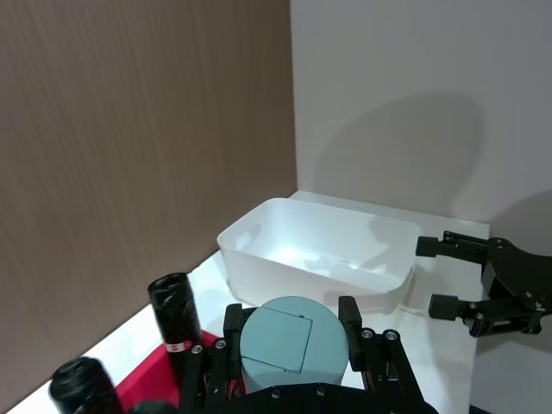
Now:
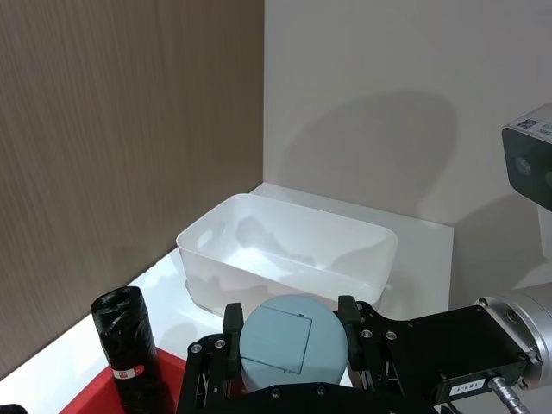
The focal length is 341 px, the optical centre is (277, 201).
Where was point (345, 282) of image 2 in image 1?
[374, 276]
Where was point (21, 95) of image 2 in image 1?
[90, 118]
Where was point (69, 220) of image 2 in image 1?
[127, 222]
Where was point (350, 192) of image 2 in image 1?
[382, 195]
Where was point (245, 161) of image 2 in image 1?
[279, 170]
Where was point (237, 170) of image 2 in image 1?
[272, 178]
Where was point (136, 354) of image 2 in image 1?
[185, 329]
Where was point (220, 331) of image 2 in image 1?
hidden
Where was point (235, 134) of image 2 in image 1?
[268, 144]
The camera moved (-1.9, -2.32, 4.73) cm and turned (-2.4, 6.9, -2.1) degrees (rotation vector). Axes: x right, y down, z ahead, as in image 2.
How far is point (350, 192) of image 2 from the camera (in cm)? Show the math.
In image 1: (382, 195)
Lens distortion: small
Corrected for the turn = (382, 195) rotated by (2.4, -6.9, 2.1) degrees = (339, 184)
Parallax in x = 339 − 350 = -11 px
Pixels from centre = 339 − 277 = 62 px
Depth = (focal length × move right − pixels from centre × move ahead) / parallax = (341 × (-1.9) − 62 × 4.73) / (-11) = (-647.9 − 293.26) / (-11) = -941.16 / (-11) = 85.6 cm
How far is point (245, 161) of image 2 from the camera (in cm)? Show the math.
In image 1: (279, 170)
Lens distortion: small
Corrected for the turn = (279, 170) rotated by (2.4, -6.9, 2.1) degrees = (239, 155)
Parallax in x = 239 − 245 = -6 px, too small to triangulate
Depth by eye ≈ 84.1 cm
